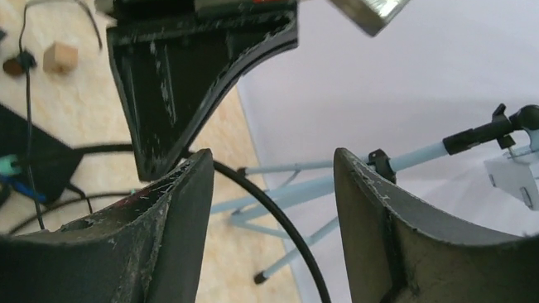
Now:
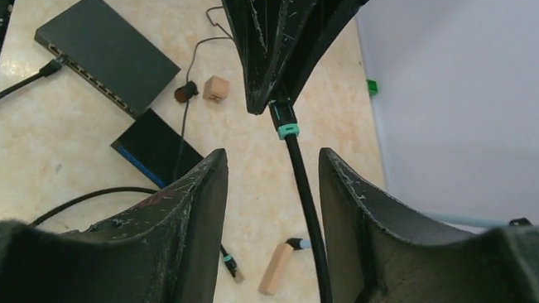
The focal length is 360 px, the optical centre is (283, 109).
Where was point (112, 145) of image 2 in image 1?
out of view
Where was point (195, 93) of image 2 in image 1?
[33, 64]
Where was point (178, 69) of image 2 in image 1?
[2, 34]
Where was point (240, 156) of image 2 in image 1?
[102, 134]
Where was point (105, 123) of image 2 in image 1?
out of view
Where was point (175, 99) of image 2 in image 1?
[4, 73]
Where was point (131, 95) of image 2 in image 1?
out of view
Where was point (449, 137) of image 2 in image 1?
[307, 95]
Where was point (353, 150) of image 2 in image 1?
[222, 117]
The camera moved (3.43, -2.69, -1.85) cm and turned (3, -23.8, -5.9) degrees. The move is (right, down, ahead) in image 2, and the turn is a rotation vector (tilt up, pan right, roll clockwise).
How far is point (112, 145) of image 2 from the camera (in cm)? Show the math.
Match in image 1: out of view, so can't triangulate
Depth by eye ≈ 45.5 cm
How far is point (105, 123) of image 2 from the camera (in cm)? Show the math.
Match in image 1: out of view, so can't triangulate
Depth by eye ≈ 46.7 cm
